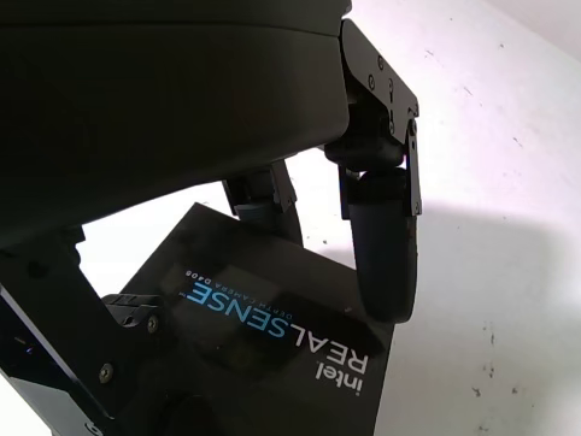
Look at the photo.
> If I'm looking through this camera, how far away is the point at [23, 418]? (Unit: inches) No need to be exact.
8 inches
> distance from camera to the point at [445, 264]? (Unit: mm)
310 millimetres
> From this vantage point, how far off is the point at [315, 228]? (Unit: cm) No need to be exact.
28 centimetres
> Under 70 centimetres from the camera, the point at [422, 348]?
yes
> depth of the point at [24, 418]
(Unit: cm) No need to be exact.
19 centimetres
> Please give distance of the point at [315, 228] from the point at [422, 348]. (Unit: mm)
95 millimetres
